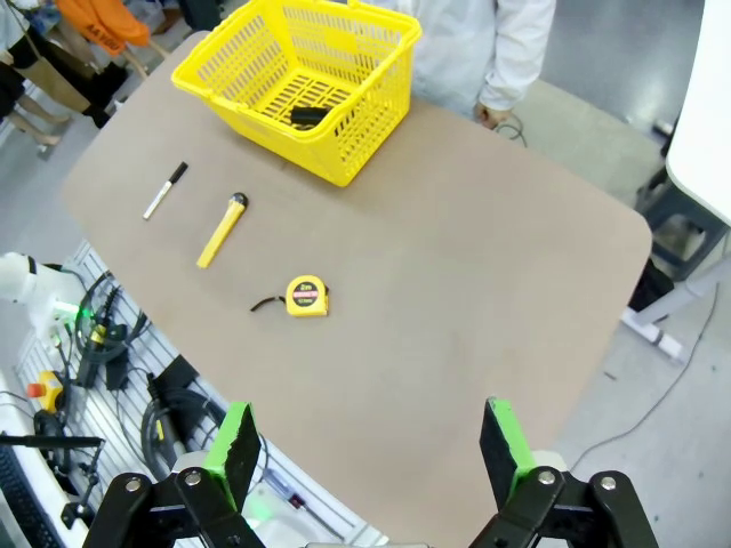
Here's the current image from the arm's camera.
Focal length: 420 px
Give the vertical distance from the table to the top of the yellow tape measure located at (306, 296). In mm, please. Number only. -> 22
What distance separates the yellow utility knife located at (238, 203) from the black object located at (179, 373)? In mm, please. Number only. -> 364
